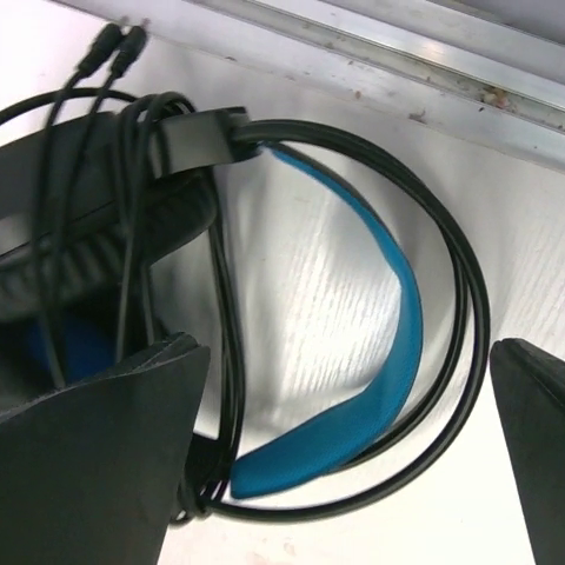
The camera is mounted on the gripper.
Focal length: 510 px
To line up with the gripper, should the all-black headphones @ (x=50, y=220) travel right or left across the picture? right
If the camera-carrying gripper advances 0.073 m, do the fingertips stop short of the point even with the all-black headphones? (Y/N) N
